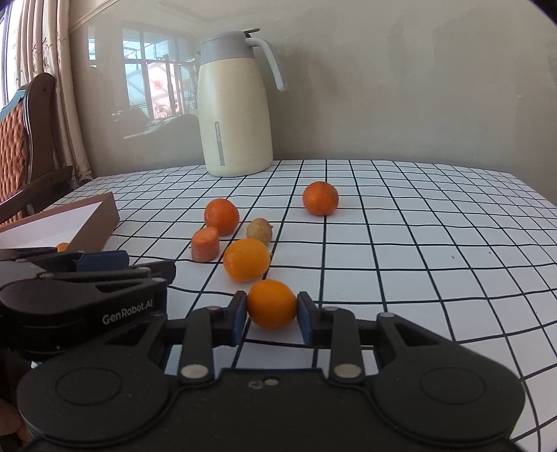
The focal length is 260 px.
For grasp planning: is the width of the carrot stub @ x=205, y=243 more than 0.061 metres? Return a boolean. False
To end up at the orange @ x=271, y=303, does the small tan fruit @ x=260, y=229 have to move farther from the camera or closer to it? Closer
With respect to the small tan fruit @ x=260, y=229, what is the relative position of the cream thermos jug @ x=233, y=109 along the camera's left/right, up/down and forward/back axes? 0.05 metres left, 0.21 metres up and 0.15 metres forward
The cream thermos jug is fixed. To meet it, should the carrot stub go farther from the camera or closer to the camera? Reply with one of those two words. Farther
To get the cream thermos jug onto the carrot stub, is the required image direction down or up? Down
